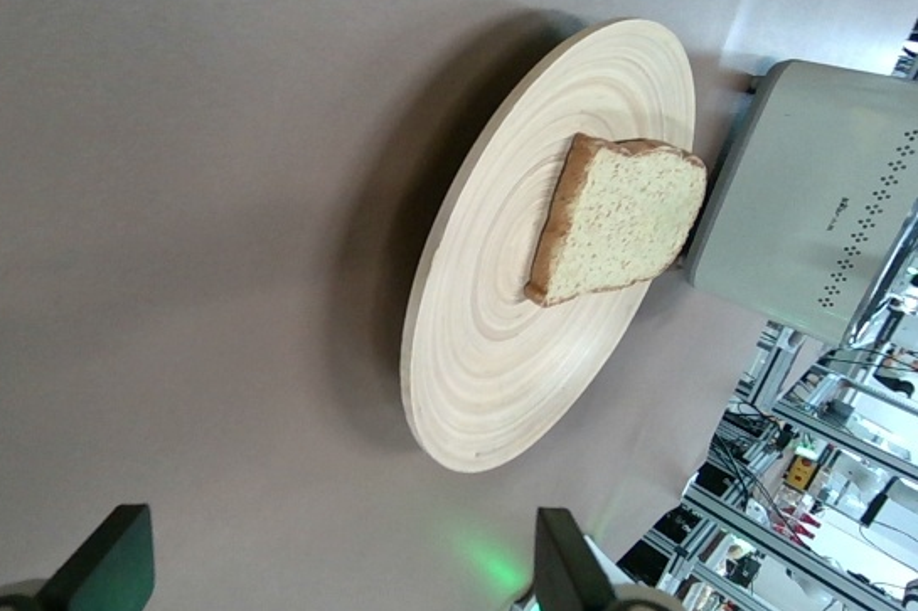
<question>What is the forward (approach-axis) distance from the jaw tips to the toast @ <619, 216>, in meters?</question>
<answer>0.281 m from the fingertips.</answer>
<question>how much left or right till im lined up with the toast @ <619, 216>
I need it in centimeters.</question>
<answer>Around 16.7 cm to the right.</answer>
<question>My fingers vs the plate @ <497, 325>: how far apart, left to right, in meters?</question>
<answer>0.085 m to the right, approximately.</answer>
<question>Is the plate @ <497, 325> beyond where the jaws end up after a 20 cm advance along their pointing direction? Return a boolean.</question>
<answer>true</answer>
